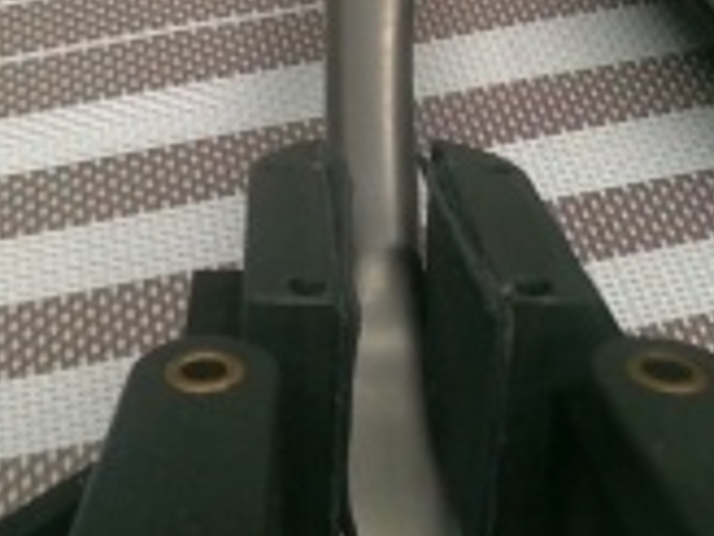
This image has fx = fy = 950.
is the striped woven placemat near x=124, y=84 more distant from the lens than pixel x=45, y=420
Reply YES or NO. YES
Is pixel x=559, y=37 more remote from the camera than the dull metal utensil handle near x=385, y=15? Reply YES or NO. YES
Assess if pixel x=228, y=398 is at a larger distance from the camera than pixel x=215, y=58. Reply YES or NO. NO
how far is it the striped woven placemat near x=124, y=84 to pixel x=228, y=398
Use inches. roughly 3.8 inches
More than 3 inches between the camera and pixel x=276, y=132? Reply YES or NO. YES
